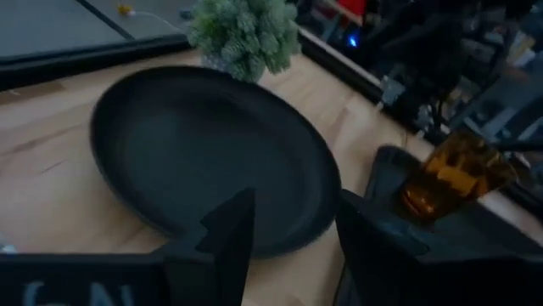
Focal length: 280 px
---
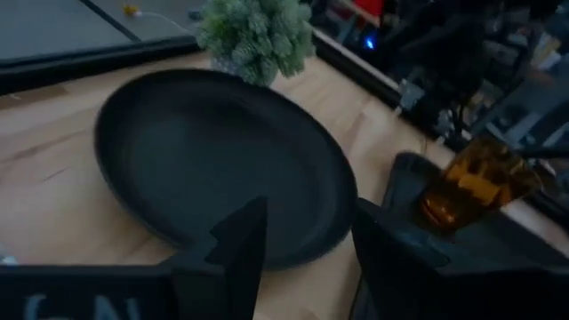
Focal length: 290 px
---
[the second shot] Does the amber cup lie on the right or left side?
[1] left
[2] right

2

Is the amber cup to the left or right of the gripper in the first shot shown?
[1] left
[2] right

2

